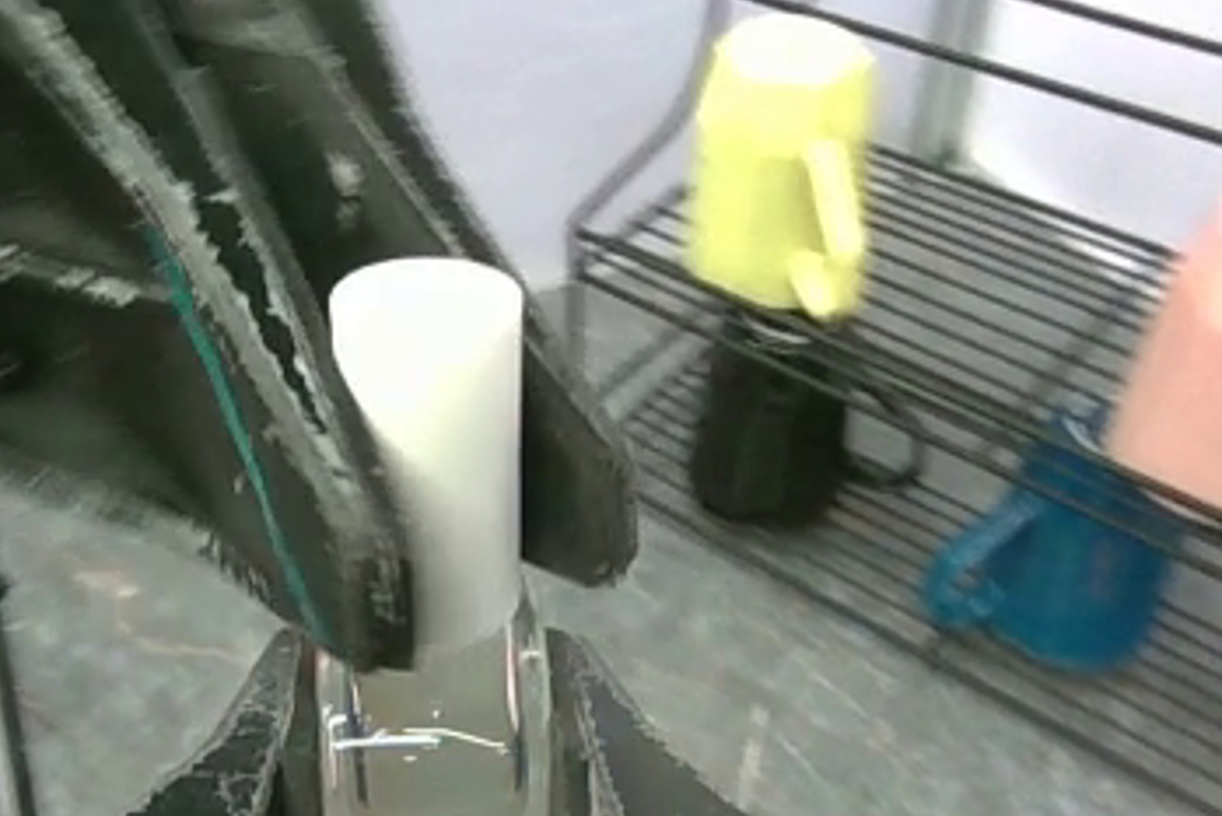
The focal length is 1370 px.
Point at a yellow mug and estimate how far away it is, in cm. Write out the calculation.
Pixel: (789, 99)
Edge pixels: (773, 310), (792, 16)
Size in the image = sqrt((792 - 773)^2 + (310 - 16)^2) = 295 px
Real size: about 12.8 cm
Depth = focal length * real size / size in the image = 1370 * 12.8 / 295 = 59.4 cm
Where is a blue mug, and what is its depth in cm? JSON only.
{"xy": [1059, 572], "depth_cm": 61.0}
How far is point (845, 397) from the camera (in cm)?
62.5
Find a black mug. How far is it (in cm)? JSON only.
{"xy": [772, 443], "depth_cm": 67.8}
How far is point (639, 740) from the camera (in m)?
0.117
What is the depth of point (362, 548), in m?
0.105
